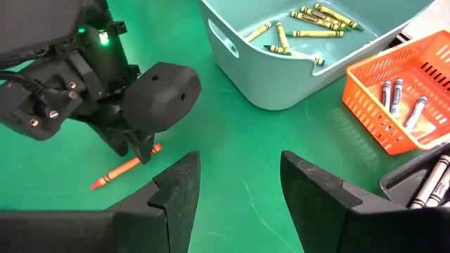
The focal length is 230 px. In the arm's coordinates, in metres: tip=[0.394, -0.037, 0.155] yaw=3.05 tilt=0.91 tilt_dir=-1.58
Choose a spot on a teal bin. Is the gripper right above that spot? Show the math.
Teal bin: at (275, 79)
Spot straight below the gripper: (247, 217)
Gap right in the picture ≈ 0.034 m
Gap up in the picture ≈ 0.115 m
Picture right, in the arm's axes = (cos(yaw), sin(yaw)) = (cos(3.05), sin(3.05)) = (-0.996, 0.091)
Picture up, in the arm's axes = (-sin(yaw), cos(yaw)) = (-0.091, -0.996)
Move = gap right * picture right + gap up * picture up = 0.034 * (-0.996, 0.091) + 0.115 * (-0.091, -0.996) = (-0.044, -0.111) m
New position = tip + move = (0.394, -0.037) + (-0.044, -0.111) = (0.350, -0.148) m
Distance to move = sqrt((-0.044)^2 + (-0.111)^2) = 0.119 m
Lined up (within 0.02 m)? 0.119 >= 0.02, so no
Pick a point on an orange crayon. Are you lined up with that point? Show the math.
Orange crayon: at (130, 164)
Spot straight below the gripper: (247, 217)
Gap right in the picture ≈ -0.136 m
Gap up in the picture ≈ 0.058 m
Picture right, in the arm's axes = (cos(yaw), sin(yaw)) = (cos(3.05), sin(3.05)) = (-0.996, 0.091)
Picture up, in the arm's axes = (-sin(yaw), cos(yaw)) = (-0.091, -0.996)
Move = gap right * picture right + gap up * picture up = -0.136 * (-0.996, 0.091) + 0.058 * (-0.091, -0.996) = (0.130, -0.070) m
New position = tip + move = (0.394, -0.037) + (0.130, -0.070) = (0.524, -0.107) m
Distance to move = sqrt(0.130^2 + (-0.070)^2) = 0.148 m
Lined up (within 0.02 m)? 0.148 >= 0.02, so no
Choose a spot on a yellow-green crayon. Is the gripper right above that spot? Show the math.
Yellow-green crayon: at (354, 23)
Spot straight below the gripper: (247, 217)
Gap right in the picture ≈ 0.182 m
Gap up in the picture ≈ 0.284 m
Picture right, in the arm's axes = (cos(yaw), sin(yaw)) = (cos(3.05), sin(3.05)) = (-0.996, 0.091)
Picture up, in the arm's axes = (-sin(yaw), cos(yaw)) = (-0.091, -0.996)
Move = gap right * picture right + gap up * picture up = 0.182 * (-0.996, 0.091) + 0.284 * (-0.091, -0.996) = (-0.207, -0.266) m
New position = tip + move = (0.394, -0.037) + (-0.207, -0.266) = (0.187, -0.303) m
Distance to move = sqrt((-0.207)^2 + (-0.266)^2) = 0.337 m
Lined up (within 0.02 m)? 0.337 >= 0.02, so no
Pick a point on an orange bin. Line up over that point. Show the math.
Orange bin: at (416, 60)
Spot straight below the gripper: (247, 217)
Gap right in the picture ≈ 0.240 m
Gap up in the picture ≈ 0.197 m
Picture right, in the arm's axes = (cos(yaw), sin(yaw)) = (cos(3.05), sin(3.05)) = (-0.996, 0.091)
Picture up, in the arm's axes = (-sin(yaw), cos(yaw)) = (-0.091, -0.996)
Move = gap right * picture right + gap up * picture up = 0.240 * (-0.996, 0.091) + 0.197 * (-0.091, -0.996) = (-0.257, -0.174) m
New position = tip + move = (0.394, -0.037) + (-0.257, -0.174) = (0.137, -0.211) m
Distance to move = sqrt((-0.257)^2 + (-0.174)^2) = 0.310 m
Already lined up (within 0.02 m)? 0.310 >= 0.02, so no
